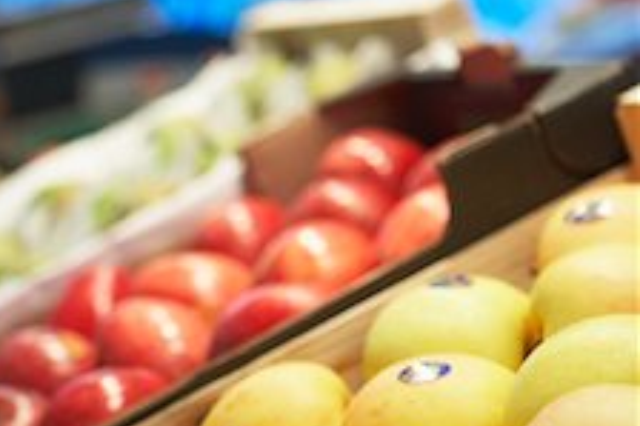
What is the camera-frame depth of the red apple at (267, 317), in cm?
93.7
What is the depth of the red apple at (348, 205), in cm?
107.8
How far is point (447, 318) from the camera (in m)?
0.780
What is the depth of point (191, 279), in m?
1.073
